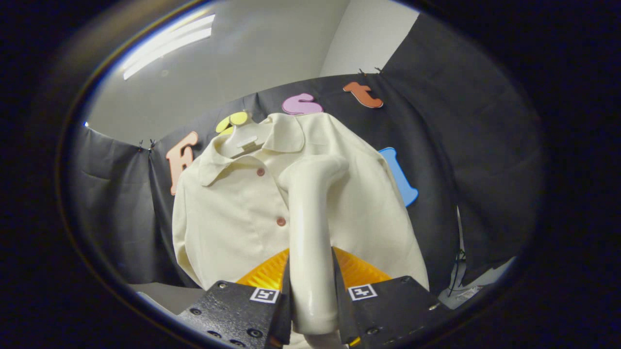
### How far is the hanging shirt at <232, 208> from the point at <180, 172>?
approx. 66.7 centimetres

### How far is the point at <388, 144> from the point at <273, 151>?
approx. 62.0 centimetres

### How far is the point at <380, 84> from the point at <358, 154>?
approx. 99.3 centimetres

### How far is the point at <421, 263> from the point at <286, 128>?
approx. 39.1 centimetres

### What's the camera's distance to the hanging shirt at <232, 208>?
approx. 23.9 centimetres

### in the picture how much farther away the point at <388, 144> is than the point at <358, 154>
approx. 41.2 centimetres

